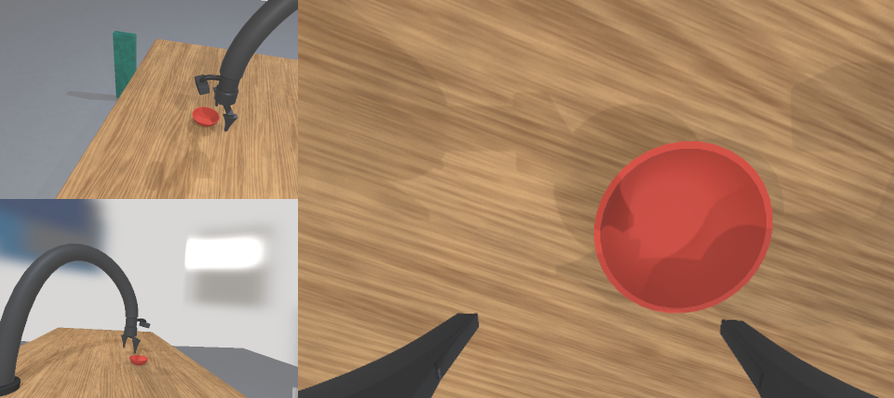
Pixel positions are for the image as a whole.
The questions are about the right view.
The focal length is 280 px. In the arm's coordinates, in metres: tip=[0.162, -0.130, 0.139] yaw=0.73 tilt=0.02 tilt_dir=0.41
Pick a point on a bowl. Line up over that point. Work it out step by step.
Bowl: at (683, 227)
Spot straight below the gripper: (598, 272)
Offset right in the picture ≈ 0.046 m
Offset up in the picture ≈ 0.030 m
Picture right, in the arm's axes = (cos(yaw), sin(yaw)) = (cos(0.73), sin(0.73)) = (0.745, 0.667)
Picture up, in the arm's axes = (-sin(yaw), cos(yaw)) = (-0.667, 0.745)
Move = offset right × picture right + offset up × picture up = 0.046 × (0.745, 0.667) + 0.030 × (-0.667, 0.745) = (0.014, 0.053) m
New position = tip + move = (0.162, -0.130) + (0.014, 0.053) = (0.176, -0.077) m
Length of the move = √(0.014² + 0.053²) = 0.055 m
Lined up before moving (within 0.02 m)? 0.055 ≥ 0.02, so no
